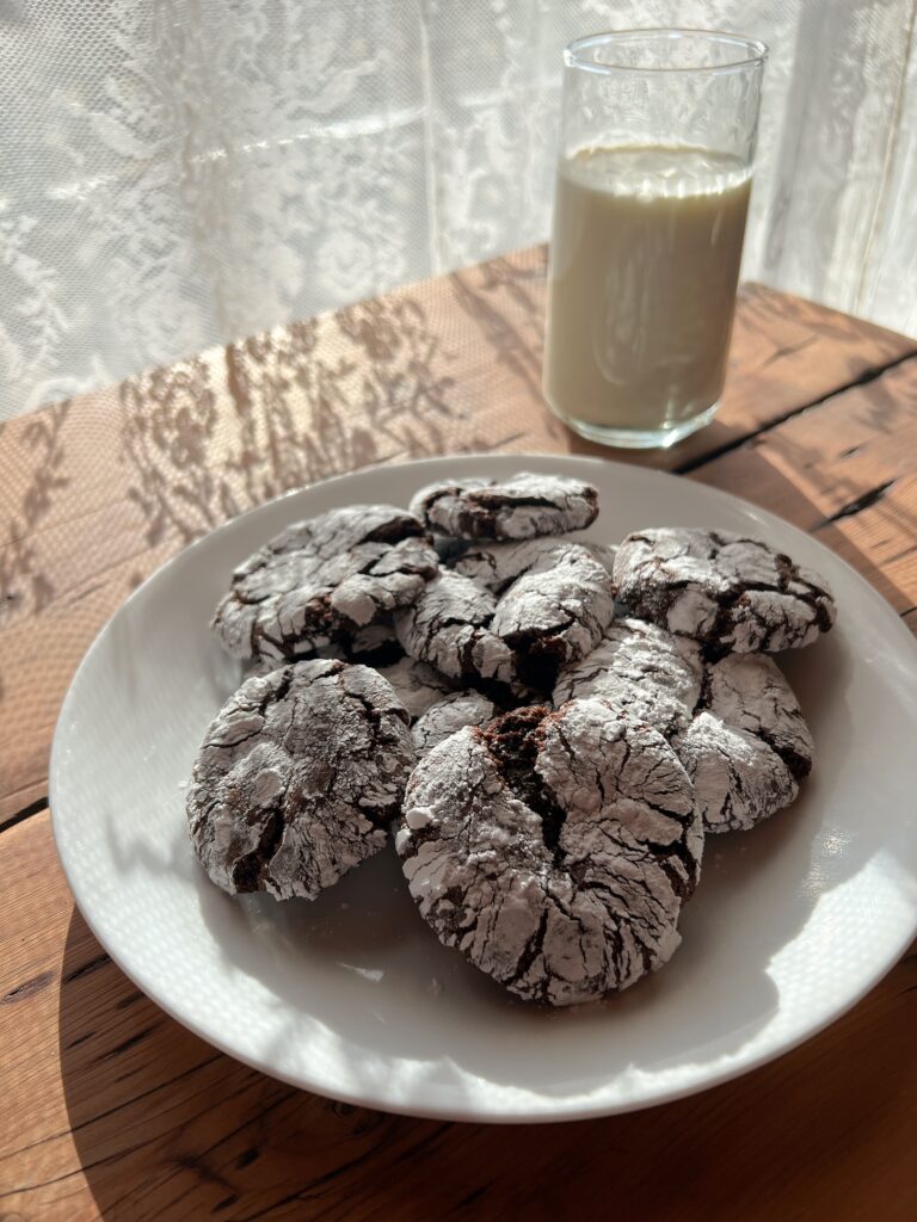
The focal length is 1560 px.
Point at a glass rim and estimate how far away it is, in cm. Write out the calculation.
Pixel: (662, 34)
Edges: (564, 53), (767, 50)
Apparent span = √((767 − 564)² + (53 − 50)²) = 203 px
Actual span ≈ 6.2 cm
Distance from the camera = focal length × actual span / apparent span = 1560 × 6.2 / 203 = 47.6 cm
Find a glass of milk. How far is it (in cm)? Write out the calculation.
Pixel: (647, 232)
Edges: (621, 444), (672, 30)
Apparent span = √((672 − 621)² + (444 − 30)²) = 417 px
Actual span ≈ 12.7 cm
Distance from the camera = focal length × actual span / apparent span = 1560 × 12.7 / 417 = 47.5 cm
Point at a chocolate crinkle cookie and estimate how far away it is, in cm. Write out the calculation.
Pixel: (554, 850)
Edges: (426, 757), (678, 939)
Apparent span = √((678 − 426)² + (939 − 757)²) = 311 px
Actual span ≈ 6.7 cm
Distance from the camera = focal length × actual span / apparent span = 1560 × 6.7 / 311 = 33.6 cm
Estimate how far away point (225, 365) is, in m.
0.568
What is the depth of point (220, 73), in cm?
60.9
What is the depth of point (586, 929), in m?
0.329
